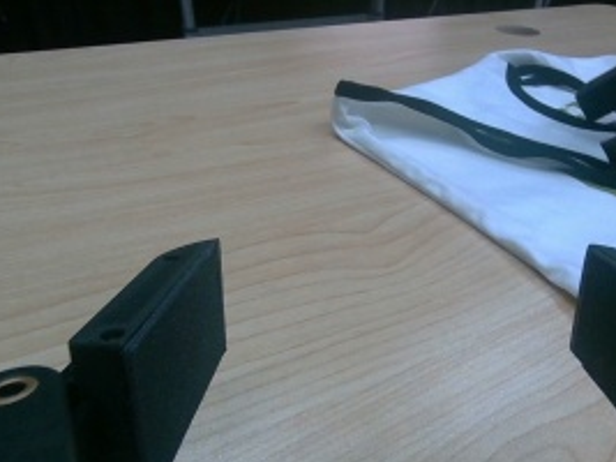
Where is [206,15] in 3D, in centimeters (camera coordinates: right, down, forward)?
(-37.2, -79.9, 188.7)

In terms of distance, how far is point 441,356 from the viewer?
164 millimetres

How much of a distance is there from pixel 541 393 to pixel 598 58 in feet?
1.28

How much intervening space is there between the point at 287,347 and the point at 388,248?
0.224 ft

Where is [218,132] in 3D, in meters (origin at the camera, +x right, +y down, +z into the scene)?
(-0.054, -0.060, 0.312)

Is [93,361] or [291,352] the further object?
[291,352]

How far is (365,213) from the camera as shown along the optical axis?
0.24m

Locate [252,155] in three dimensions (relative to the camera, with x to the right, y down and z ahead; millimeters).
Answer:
(-31, -42, 287)

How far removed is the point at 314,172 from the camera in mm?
270

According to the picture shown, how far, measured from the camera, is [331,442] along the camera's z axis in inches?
5.54

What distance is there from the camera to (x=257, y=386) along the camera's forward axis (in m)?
0.16

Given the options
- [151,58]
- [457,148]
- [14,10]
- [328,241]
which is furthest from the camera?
[14,10]

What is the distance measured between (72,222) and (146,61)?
0.797ft

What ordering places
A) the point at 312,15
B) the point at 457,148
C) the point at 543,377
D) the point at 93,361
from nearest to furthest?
1. the point at 93,361
2. the point at 543,377
3. the point at 457,148
4. the point at 312,15

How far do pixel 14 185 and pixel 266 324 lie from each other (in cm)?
16.4

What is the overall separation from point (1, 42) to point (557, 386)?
1516mm

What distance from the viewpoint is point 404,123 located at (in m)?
0.30

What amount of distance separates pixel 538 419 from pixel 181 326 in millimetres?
116

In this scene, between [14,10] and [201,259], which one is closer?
[201,259]

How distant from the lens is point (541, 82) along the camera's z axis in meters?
0.38

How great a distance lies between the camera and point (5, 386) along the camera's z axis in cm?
6.4

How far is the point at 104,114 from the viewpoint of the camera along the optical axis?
337 mm

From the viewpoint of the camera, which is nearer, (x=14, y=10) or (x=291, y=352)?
(x=291, y=352)
